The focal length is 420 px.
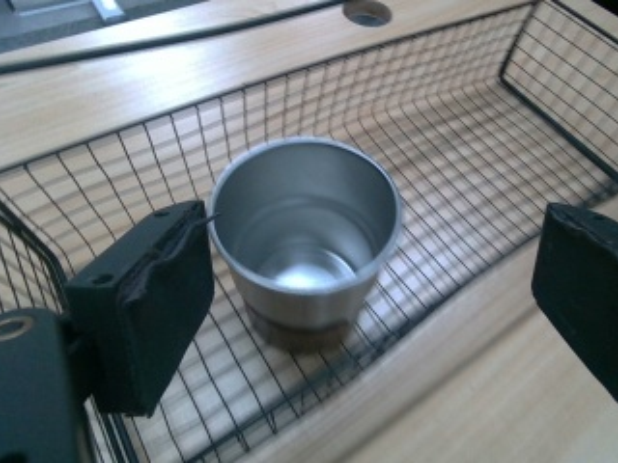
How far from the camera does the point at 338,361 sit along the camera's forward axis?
0.220 metres

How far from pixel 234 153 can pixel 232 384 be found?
0.157 meters

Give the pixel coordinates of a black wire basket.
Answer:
(605,124)

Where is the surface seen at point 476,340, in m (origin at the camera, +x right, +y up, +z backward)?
(0.094, -0.061, -0.228)

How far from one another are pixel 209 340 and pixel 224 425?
0.141 ft

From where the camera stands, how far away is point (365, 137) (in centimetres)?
31.0

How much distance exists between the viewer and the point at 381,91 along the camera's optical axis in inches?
13.29

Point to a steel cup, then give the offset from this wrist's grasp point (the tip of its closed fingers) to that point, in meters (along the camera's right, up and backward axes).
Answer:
(306, 240), offset (-0.016, -0.009, -0.131)

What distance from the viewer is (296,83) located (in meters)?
0.342

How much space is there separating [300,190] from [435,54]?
0.238 meters

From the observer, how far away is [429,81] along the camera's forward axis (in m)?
0.346

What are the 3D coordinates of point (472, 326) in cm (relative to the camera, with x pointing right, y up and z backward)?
(9.4, -5.5, -23.2)

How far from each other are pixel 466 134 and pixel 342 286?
8.60 inches

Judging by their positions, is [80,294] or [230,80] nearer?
[80,294]

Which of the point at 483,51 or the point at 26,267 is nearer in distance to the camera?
the point at 26,267

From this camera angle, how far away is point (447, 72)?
1.165ft

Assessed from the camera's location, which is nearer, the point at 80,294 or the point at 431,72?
the point at 80,294

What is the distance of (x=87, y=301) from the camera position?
0.066 metres

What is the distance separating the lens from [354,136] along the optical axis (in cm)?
31.0
